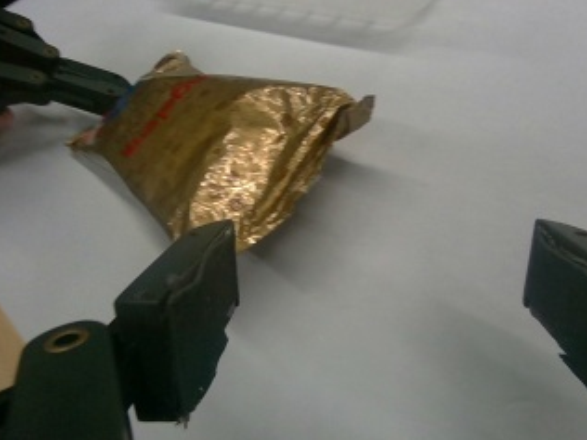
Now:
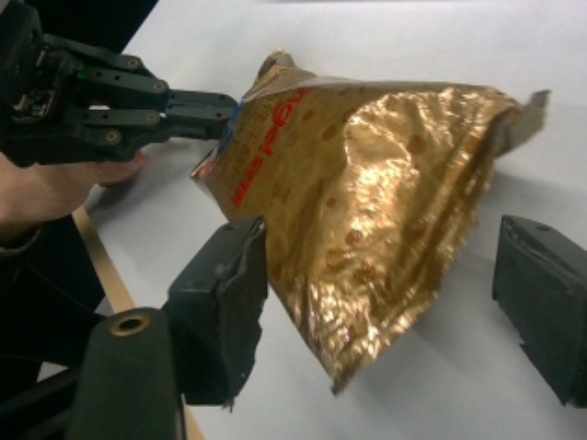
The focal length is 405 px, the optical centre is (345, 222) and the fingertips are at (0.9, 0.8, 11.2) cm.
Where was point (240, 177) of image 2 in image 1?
[132, 135]
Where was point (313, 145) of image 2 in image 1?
[205, 113]
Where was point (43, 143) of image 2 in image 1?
out of view
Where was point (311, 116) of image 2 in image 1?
[206, 93]
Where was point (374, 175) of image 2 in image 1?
[253, 136]
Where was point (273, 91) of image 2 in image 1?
[173, 75]
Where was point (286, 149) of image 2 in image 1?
[181, 115]
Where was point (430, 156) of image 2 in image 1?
[295, 128]
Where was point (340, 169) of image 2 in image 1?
[227, 130]
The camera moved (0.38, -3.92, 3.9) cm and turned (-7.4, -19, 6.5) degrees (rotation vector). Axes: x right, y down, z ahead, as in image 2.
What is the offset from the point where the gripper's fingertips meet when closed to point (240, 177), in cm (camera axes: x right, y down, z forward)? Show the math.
In image 1: (132, 135)
Lens distortion: small
With the camera's turn undone = (132, 135) rotated by (7.4, 19, -6.5) degrees = (268, 107)
Disparity in y = 107 - 177 = -70 px
Pixels from centre = 107 - 222 = -115 px
Depth = (focal length * move down - pixels from centre * move ahead) / disparity = (405 * (-3.92) - (-115) * 3.9) / (-70) = (-1587.6 - (-448.5)) / (-70) = -1139.1 / (-70) = 16.3 cm
Right of the camera = (x - centre x) * depth / focal length = (240 - 345) * 16.3 / 405 = -4.2 cm
Down from the camera = (y - centre y) * depth / focal length = (177 - 222) * 16.3 / 405 = -1.8 cm
Offset = (right, down, depth) - fingertips = (-4.2, -1.8, 16.3) - (0.9, 0.8, 11.2) = (-5.1, -2.6, 5.1) cm
Between the fingers? no
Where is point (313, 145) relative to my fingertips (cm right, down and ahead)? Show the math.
In image 1: (205, 113)
Lens distortion: small
With the camera's turn undone = (205, 113) rotated by (7.4, 19, -6.5) degrees = (328, 72)
Disparity in y = 72 - 145 = -73 px
Pixels from centre = 72 - 222 = -150 px
Depth = (focal length * move down - pixels from centre * move ahead) / disparity = (405 * (-3.92) - (-150) * 3.9) / (-73) = (-1587.6 - (-585)) / (-73) = -1002.6 / (-73) = 13.7 cm
Right of the camera = (x - centre x) * depth / focal length = (313 - 345) * 13.7 / 405 = -1.1 cm
Down from the camera = (y - centre y) * depth / focal length = (145 - 222) * 13.7 / 405 = -2.6 cm
Offset = (right, down, depth) - fingertips = (-1.1, -2.6, 13.7) - (0.9, 0.8, 11.2) = (-2.0, -3.4, 2.5) cm
Between the fingers? no
